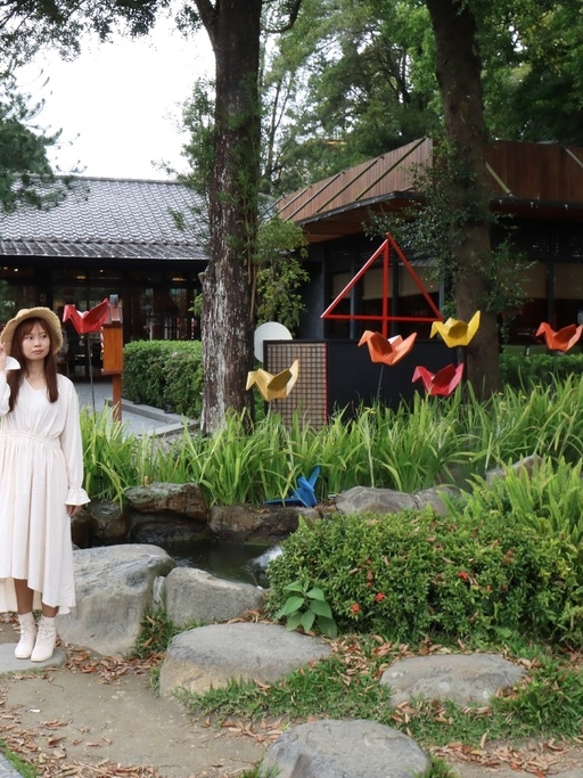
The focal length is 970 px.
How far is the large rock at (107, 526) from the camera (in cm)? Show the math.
Edge pixels: (88, 521), (128, 521)
Physical size ≈ 27.5 cm
Size in the image = 128 - 88 = 40 px
Distance = focal length * physical size / size in the image = 970 * 27.5 / 40 = 666.9 cm
